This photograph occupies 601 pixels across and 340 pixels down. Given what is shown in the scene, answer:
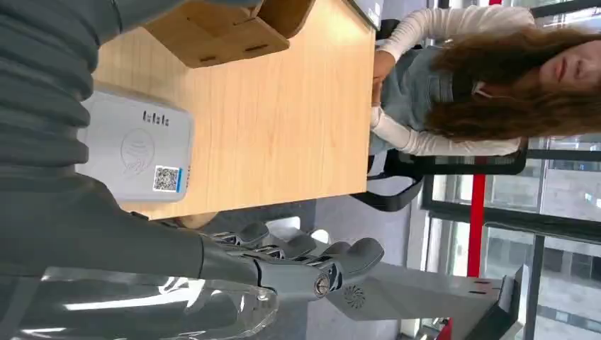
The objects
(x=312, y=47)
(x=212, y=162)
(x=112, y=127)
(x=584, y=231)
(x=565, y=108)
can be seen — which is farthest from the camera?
(x=584, y=231)

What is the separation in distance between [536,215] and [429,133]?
2417mm

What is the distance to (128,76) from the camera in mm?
264

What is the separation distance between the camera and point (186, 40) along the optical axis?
26.3 cm

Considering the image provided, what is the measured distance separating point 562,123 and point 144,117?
0.845m

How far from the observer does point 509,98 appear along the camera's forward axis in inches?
29.27

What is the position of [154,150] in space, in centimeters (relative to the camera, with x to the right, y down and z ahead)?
(-12.4, -1.9, 25.9)

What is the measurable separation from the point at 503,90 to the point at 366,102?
39.4 centimetres

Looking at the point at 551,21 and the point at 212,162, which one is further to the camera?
the point at 551,21

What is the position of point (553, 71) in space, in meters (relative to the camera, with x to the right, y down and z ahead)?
(0.563, -0.226, 0.676)

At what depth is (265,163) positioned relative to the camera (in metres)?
0.410

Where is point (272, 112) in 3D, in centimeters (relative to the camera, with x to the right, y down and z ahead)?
(-3.9, -8.1, 41.4)

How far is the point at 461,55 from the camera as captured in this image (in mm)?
802

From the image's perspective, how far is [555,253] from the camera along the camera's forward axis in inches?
103.16

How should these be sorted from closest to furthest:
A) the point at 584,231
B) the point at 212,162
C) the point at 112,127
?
the point at 112,127
the point at 212,162
the point at 584,231

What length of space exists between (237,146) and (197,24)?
0.155 m

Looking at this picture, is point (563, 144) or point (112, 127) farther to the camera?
point (563, 144)

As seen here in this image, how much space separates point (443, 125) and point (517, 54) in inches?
9.31

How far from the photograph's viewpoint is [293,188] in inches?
18.07

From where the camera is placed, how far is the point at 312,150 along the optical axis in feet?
1.619

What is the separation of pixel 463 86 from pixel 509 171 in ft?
1.337

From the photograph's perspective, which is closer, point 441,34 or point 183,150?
point 183,150

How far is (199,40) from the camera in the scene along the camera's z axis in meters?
0.257
